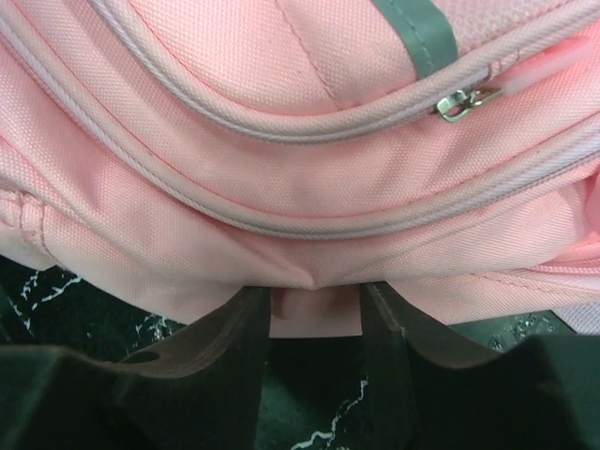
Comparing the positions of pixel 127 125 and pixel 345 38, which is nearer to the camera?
pixel 345 38

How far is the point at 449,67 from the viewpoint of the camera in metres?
0.09

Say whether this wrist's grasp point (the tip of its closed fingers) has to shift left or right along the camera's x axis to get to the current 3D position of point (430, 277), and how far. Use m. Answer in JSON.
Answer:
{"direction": "right", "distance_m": 0.043}

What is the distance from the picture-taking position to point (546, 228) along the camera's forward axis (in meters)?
0.12

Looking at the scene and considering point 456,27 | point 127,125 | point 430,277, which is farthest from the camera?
point 430,277

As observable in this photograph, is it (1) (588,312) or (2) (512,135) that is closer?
(2) (512,135)

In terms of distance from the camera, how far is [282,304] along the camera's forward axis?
0.15m

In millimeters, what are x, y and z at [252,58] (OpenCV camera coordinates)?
(-10, -35, 87)

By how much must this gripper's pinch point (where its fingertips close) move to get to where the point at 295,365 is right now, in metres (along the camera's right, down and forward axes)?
(-0.002, 0.039, 0.019)

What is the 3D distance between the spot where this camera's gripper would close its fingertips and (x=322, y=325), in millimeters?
21

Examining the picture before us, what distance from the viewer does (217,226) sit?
0.396ft

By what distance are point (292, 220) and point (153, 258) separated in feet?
0.14

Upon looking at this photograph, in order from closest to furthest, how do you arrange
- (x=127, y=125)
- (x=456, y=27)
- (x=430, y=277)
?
(x=456, y=27)
(x=127, y=125)
(x=430, y=277)

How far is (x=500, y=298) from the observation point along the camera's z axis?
0.14m

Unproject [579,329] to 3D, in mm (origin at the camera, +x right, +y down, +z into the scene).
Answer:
(109, 41, 151)

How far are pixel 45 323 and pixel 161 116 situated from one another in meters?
0.13

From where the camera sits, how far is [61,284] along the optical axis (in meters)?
0.18

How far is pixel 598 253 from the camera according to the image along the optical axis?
0.13 meters

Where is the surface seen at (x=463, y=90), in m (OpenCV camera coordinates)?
(0.037, -0.030, 0.089)

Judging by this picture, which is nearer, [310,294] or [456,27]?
[456,27]

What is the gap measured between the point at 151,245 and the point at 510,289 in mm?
117

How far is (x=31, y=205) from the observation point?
0.389 ft

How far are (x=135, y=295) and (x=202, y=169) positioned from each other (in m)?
0.06

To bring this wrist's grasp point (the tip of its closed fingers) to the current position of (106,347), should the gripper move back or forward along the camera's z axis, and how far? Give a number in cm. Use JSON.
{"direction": "forward", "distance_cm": 3.0}

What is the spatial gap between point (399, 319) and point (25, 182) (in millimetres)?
101

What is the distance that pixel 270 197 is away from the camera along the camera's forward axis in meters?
0.11

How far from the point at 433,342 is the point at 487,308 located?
7.2 centimetres
